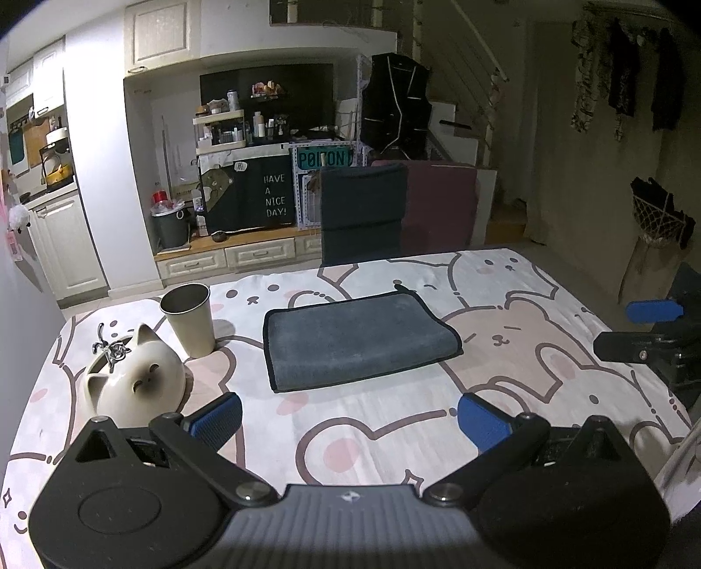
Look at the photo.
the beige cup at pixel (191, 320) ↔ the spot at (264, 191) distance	182.8 centimetres
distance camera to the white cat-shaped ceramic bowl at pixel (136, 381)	34.6 centimetres
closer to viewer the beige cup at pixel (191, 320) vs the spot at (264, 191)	the beige cup at pixel (191, 320)
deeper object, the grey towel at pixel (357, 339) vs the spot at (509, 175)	the spot at (509, 175)
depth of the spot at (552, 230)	259.2 centimetres
